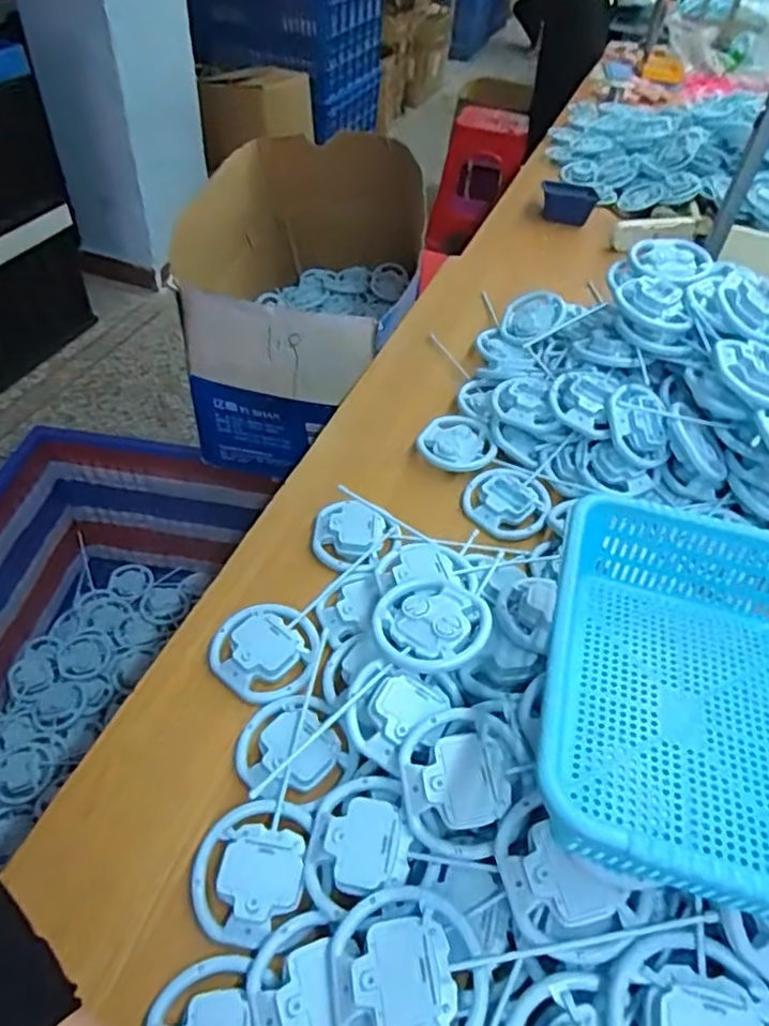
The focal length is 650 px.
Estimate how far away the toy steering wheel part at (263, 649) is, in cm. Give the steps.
Edge pixels: (207, 655), (315, 654)
True size ≈ 10.6 cm
Apparent size = sqrt((315 - 207)^2 + (655 - 654)^2) = 108 px
Distance = focal length * true size / apparent size = 650 * 10.6 / 108 = 63.8 cm
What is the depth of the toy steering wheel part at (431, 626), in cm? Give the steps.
Edge pixels: (371, 626), (492, 626)
True size ≈ 11.0 cm
Apparent size = 492 - 371 = 121 px
Distance = focal length * true size / apparent size = 650 * 11.0 / 121 = 59.1 cm
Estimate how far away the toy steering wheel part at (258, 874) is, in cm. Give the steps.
Edge pixels: (250, 801), (250, 949)
True size ≈ 11.3 cm
Apparent size = 949 - 801 = 148 px
Distance = focal length * true size / apparent size = 650 * 11.3 / 148 = 49.6 cm
